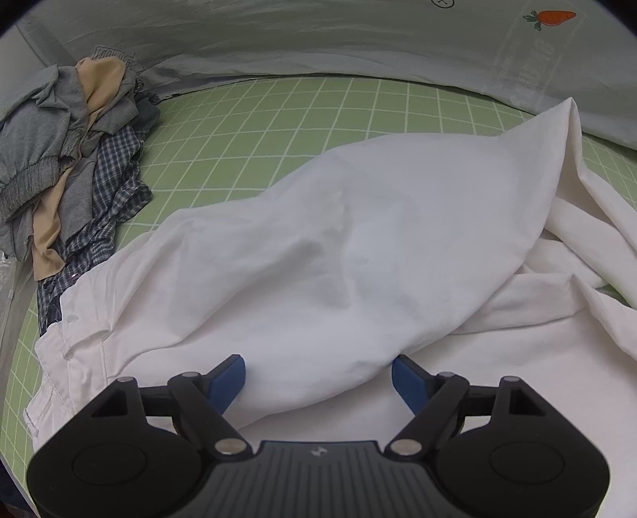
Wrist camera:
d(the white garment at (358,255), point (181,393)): 12.1 centimeters.
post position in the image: Not in view.
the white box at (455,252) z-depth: No white box visible.
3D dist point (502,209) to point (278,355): 16.9 centimeters.
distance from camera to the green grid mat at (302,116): 29.9 centimeters.
